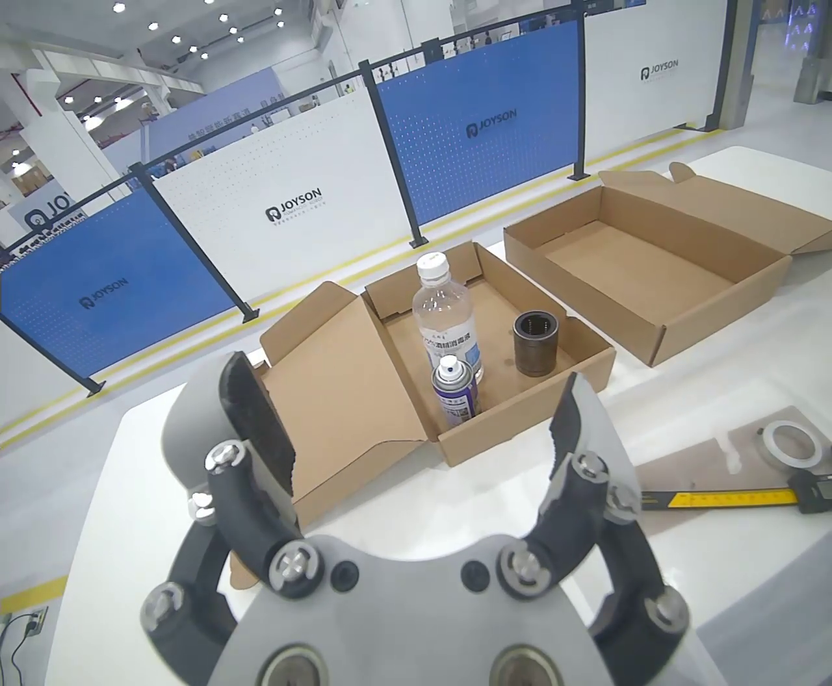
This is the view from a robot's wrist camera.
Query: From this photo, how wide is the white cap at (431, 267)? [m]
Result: 0.031 metres
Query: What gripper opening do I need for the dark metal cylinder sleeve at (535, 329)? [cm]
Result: 4.7 centimetres
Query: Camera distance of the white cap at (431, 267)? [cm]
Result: 29.8 centimetres
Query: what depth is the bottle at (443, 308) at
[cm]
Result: 31.8 centimetres
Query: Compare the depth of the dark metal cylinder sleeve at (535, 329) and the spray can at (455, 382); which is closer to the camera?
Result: the spray can
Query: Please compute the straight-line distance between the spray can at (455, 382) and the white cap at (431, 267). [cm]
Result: 11.2 centimetres
